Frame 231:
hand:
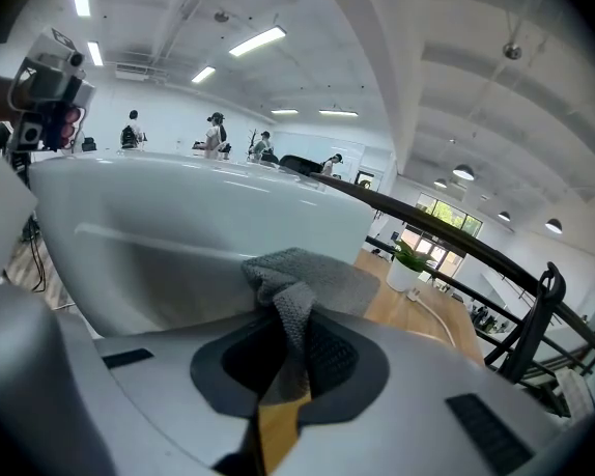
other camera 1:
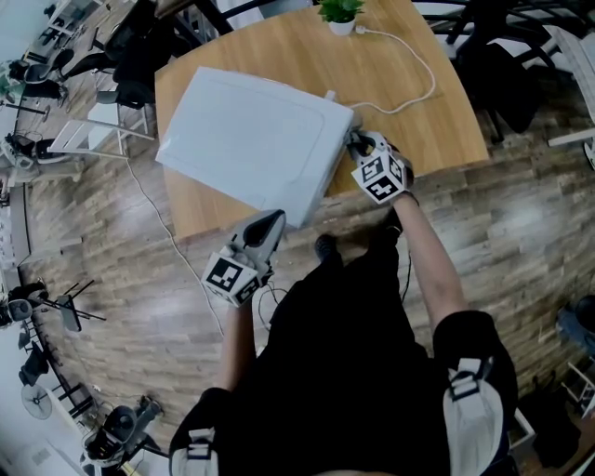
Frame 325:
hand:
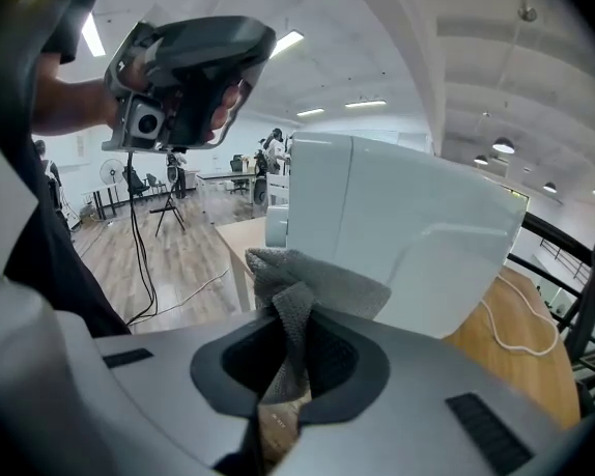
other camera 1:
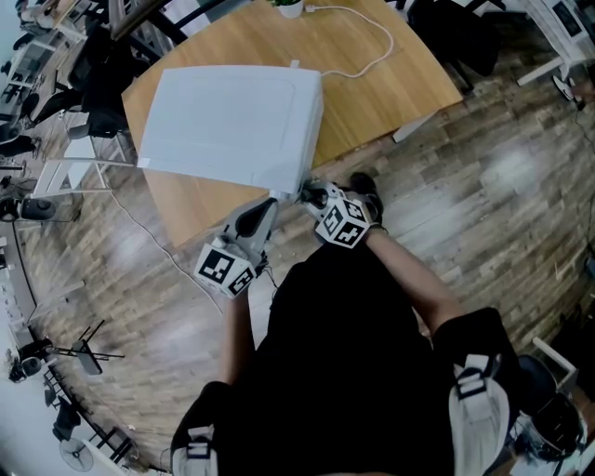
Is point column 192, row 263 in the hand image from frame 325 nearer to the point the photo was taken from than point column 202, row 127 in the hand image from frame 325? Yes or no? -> No.
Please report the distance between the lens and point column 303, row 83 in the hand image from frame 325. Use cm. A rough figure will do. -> About 344 cm.
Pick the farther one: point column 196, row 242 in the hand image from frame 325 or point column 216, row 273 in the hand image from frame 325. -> Point column 196, row 242 in the hand image from frame 325.
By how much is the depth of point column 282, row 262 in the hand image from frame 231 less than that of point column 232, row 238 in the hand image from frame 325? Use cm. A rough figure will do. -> 39 cm.
